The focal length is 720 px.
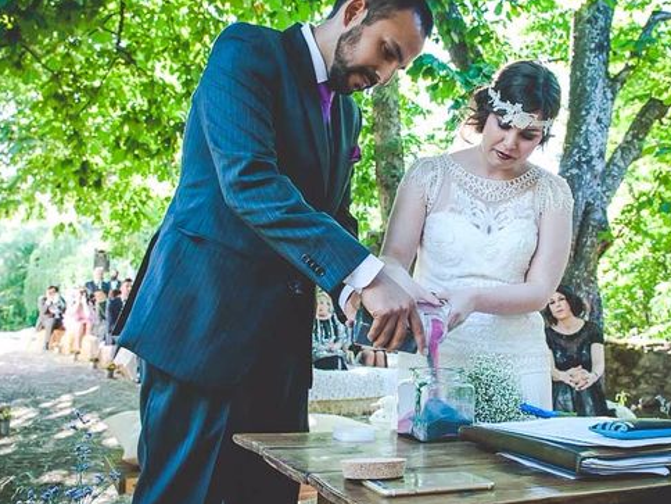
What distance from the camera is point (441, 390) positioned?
1.76 meters

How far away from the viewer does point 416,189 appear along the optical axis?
2.69m

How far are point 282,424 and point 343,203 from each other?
685 millimetres

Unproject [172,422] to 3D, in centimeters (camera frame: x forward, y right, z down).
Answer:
(180, -40, 42)

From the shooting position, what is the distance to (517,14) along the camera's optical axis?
592 cm

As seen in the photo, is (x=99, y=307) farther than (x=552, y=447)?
Yes

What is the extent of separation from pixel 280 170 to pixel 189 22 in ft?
18.1

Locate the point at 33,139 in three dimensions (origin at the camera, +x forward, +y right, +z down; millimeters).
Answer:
(10174, -4223, -1575)

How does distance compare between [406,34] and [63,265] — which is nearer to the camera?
[406,34]

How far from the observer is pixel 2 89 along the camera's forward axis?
9.14m

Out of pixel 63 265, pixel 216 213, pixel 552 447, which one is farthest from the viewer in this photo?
pixel 63 265

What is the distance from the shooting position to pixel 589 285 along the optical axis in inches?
273

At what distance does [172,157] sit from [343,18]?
17.6 feet

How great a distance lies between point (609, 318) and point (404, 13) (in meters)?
12.9

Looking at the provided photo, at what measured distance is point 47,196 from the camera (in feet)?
41.6

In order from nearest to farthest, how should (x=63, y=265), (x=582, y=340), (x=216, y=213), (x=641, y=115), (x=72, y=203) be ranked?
(x=216, y=213)
(x=582, y=340)
(x=641, y=115)
(x=72, y=203)
(x=63, y=265)

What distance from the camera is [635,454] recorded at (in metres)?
1.41

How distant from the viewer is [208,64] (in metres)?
1.83

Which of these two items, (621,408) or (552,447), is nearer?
(552,447)

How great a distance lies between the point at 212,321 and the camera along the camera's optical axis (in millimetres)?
1715

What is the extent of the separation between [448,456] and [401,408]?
0.99ft

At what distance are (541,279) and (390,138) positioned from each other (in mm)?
4326

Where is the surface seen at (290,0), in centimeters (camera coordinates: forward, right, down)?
(530, -33, -185)
